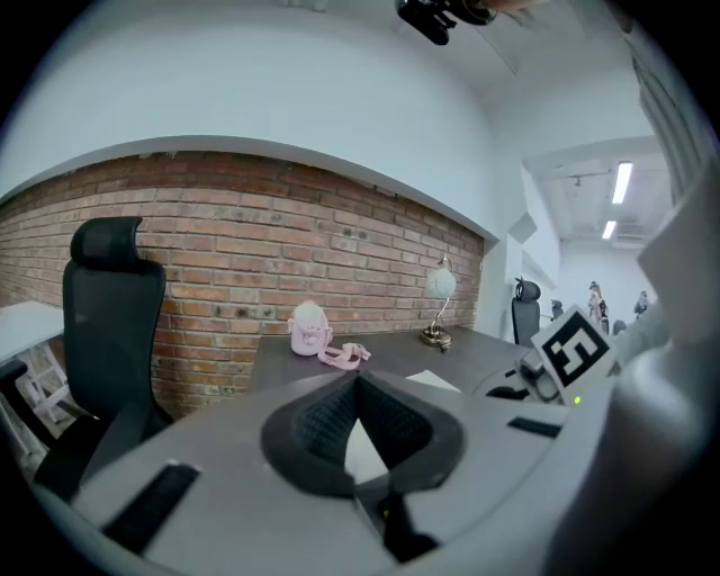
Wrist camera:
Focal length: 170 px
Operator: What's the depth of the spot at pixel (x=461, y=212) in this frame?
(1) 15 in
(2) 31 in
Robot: (2) 31 in
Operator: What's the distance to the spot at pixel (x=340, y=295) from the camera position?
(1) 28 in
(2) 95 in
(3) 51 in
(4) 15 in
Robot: (1) 28 in
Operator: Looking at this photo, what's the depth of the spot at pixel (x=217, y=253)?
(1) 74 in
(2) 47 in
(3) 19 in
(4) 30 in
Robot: (3) 19 in
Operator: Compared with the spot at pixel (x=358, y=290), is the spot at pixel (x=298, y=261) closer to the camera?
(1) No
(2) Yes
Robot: (2) Yes
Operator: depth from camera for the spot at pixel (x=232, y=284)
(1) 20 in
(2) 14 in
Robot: (1) 20 in
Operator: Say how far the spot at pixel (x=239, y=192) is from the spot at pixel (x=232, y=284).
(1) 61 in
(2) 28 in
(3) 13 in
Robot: (3) 13 in
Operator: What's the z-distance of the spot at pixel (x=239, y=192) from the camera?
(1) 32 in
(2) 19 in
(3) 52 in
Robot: (2) 19 in
